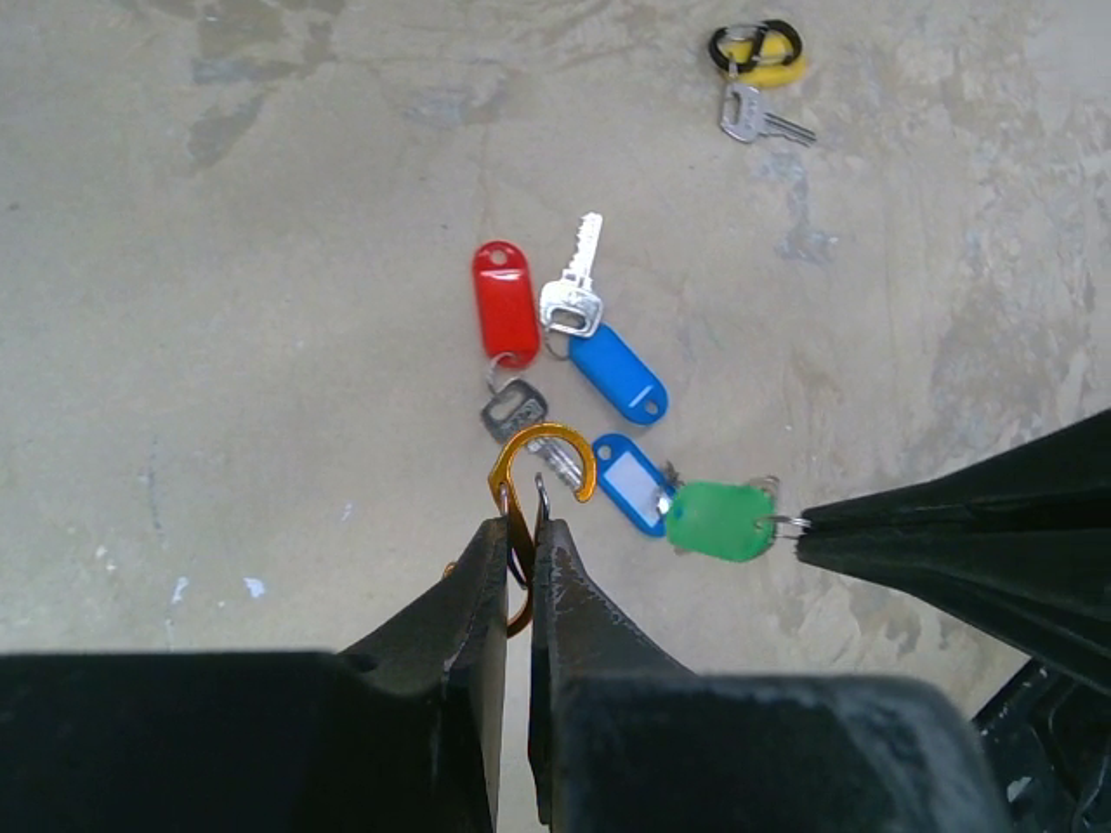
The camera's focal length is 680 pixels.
In which direction, leftward or rightward from the camera, would a sideways sweep of the silver key seen at (747,120) bring it into contact with the red-tagged key seen at (499,268)?
Answer:
leftward
Assuming x increases rightward, does the silver key seen at (747,120) have a larger x-coordinate than the image's centre pixel?
Answer:
yes
